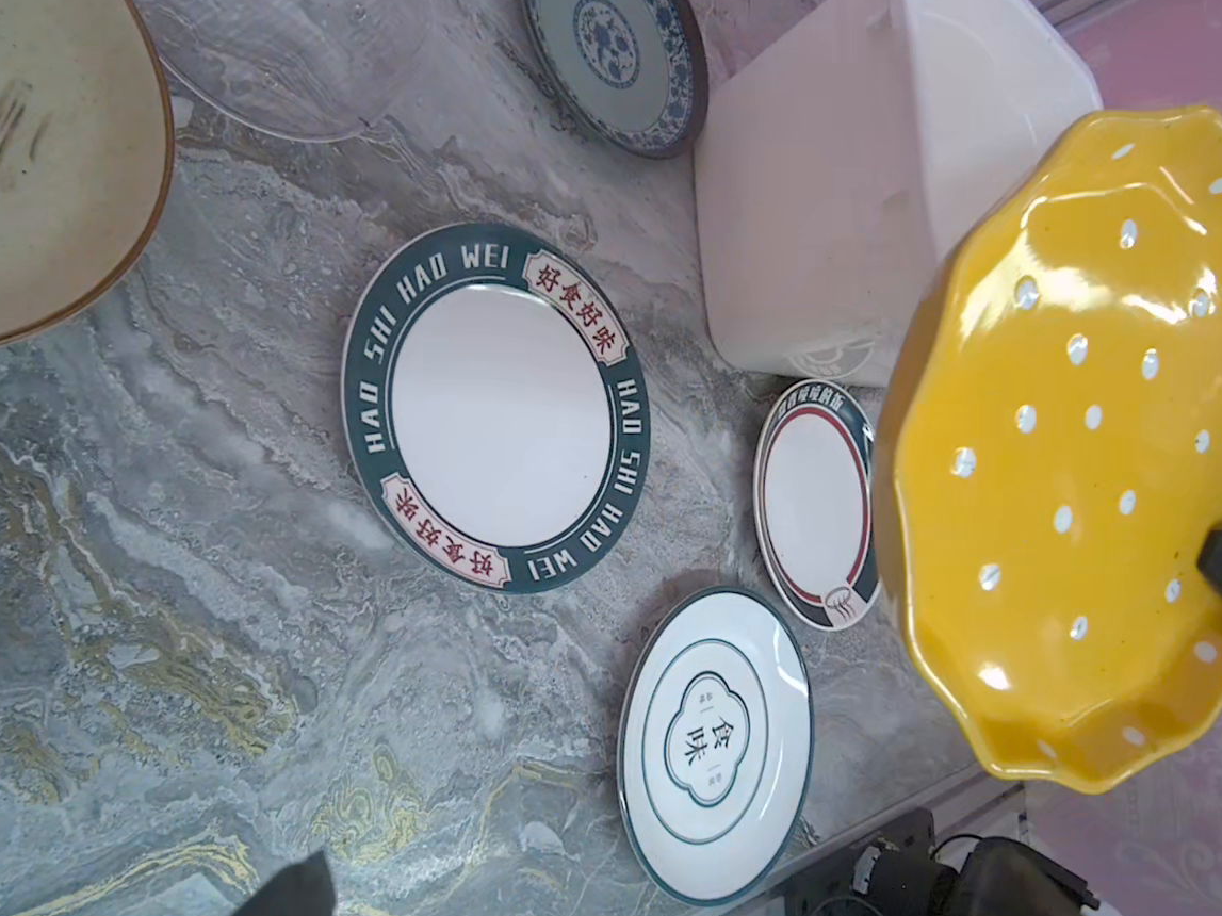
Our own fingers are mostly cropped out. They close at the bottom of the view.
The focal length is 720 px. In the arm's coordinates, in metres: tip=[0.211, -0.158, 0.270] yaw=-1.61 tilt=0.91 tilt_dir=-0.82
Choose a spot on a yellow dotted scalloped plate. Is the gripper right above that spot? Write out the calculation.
Yellow dotted scalloped plate: at (1105, 414)
Spot straight below the gripper: (200, 693)
Error right in the image: about 0.197 m
Error up in the image: about 0.089 m
Image right, in the arm's axes = (cos(yaw), sin(yaw)) = (cos(-1.61), sin(-1.61)) = (-0.039, -0.999)
Image up, in the arm's axes = (-sin(yaw), cos(yaw)) = (0.999, -0.039)
Move = error right * image right + error up * image up = 0.197 * (-0.039, -0.999) + 0.089 * (0.999, -0.039) = (0.081, -0.200) m
Target = tip + move = (0.211, -0.158) + (0.081, -0.200) = (0.292, -0.358) m
Length of the move = sqrt(0.081^2 + (-0.200)^2) = 0.216 m
Lined up (within 0.02 m)? 0.216 >= 0.02, so no
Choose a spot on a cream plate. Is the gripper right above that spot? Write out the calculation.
Cream plate: at (714, 725)
Spot straight below the gripper: (200, 693)
Error right in the image: about 0.289 m
Error up in the image: about -0.046 m
Image right, in the arm's axes = (cos(yaw), sin(yaw)) = (cos(-1.61), sin(-1.61)) = (-0.039, -0.999)
Image up, in the arm's axes = (-sin(yaw), cos(yaw)) = (0.999, -0.039)
Move = error right * image right + error up * image up = 0.289 * (-0.039, -0.999) + (-0.046) * (0.999, -0.039) = (-0.057, -0.287) m
Target = tip + move = (0.211, -0.158) + (-0.057, -0.287) = (0.154, -0.445) m
Length of the move = sqrt((-0.057)^2 + (-0.287)^2) = 0.293 m
Lined up (within 0.02 m)? 0.293 >= 0.02, so no
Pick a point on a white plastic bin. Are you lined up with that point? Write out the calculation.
White plastic bin: at (892, 117)
Spot straight below the gripper: (200, 693)
Error right in the image: about 0.261 m
Error up in the image: about 0.262 m
Image right, in the arm's axes = (cos(yaw), sin(yaw)) = (cos(-1.61), sin(-1.61)) = (-0.039, -0.999)
Image up, in the arm's axes = (-sin(yaw), cos(yaw)) = (0.999, -0.039)
Move = error right * image right + error up * image up = 0.261 * (-0.039, -0.999) + 0.262 * (0.999, -0.039) = (0.252, -0.271) m
Target = tip + move = (0.211, -0.158) + (0.252, -0.271) = (0.463, -0.429) m
Length of the move = sqrt(0.252^2 + (-0.271)^2) = 0.370 m
Lined up (within 0.02 m)? 0.370 >= 0.02, so no
